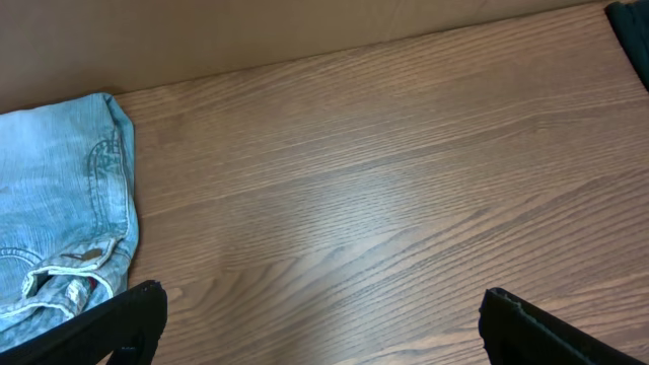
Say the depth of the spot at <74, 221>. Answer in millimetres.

339 millimetres

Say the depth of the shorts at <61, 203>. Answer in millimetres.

332 millimetres

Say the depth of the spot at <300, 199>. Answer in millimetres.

397 millimetres

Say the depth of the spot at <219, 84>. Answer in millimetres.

430 millimetres

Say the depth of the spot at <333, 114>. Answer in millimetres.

428 millimetres

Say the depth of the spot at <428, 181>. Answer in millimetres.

411 millimetres

